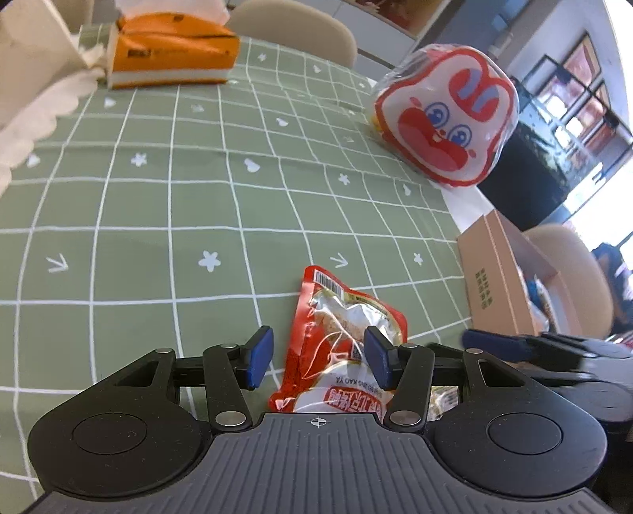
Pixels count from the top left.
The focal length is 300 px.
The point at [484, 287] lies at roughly 0.27 m from the camera.
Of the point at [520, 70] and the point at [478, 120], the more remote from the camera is the point at [520, 70].
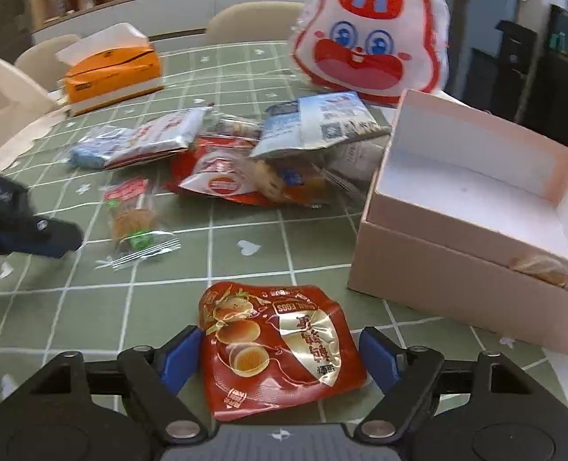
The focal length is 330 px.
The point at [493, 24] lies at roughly 1.86 m from the camera.
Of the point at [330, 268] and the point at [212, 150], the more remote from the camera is the point at [212, 150].
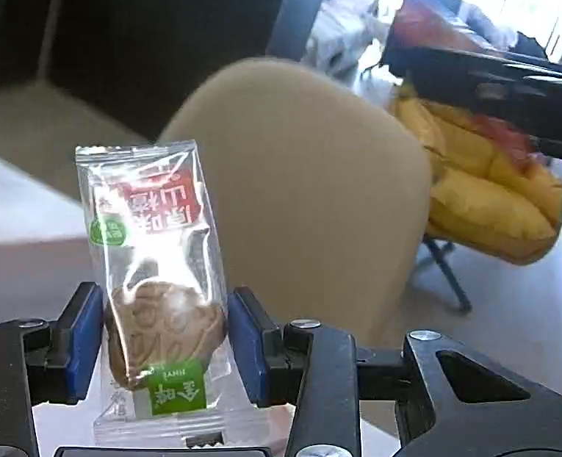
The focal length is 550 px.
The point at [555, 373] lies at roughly 2.12 m from the camera.
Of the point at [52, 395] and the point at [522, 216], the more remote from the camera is the point at [522, 216].
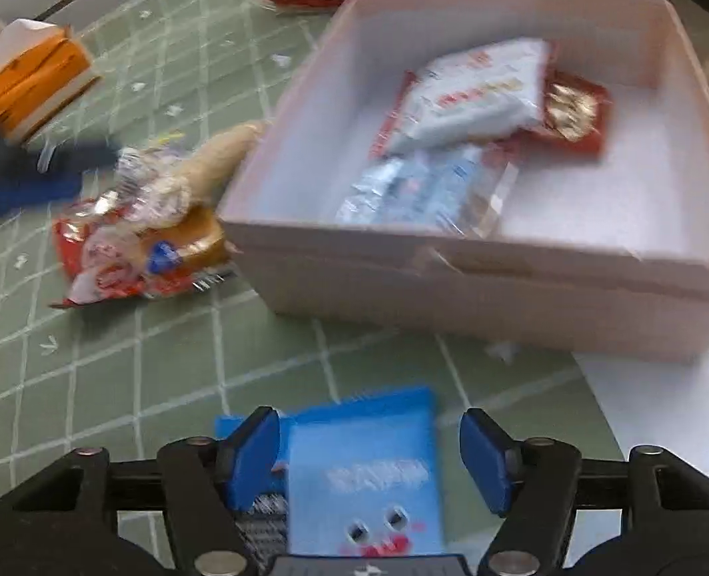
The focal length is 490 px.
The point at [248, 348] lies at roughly 0.23 m from the camera.
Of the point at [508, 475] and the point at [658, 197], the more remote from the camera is the point at [658, 197].
